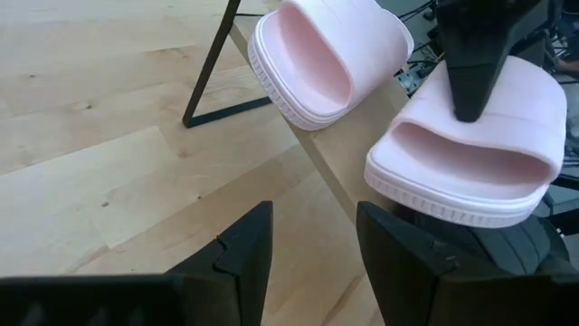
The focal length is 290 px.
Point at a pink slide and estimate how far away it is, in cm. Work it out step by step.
Position in the image: (469, 172)
Endpoints: (429, 214), (531, 63)
Size in pixels = √((531 - 429)² + (214 - 63)²) = 182 px
Real size ≈ 11.9 cm
Distance = focal length × real size / size in pixels = 290 × 11.9 / 182 = 19.0 cm
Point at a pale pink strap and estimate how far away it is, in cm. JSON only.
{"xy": [519, 126], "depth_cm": 16.4}
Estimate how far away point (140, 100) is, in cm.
31.9
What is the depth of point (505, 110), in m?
0.173
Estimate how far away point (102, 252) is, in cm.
24.0
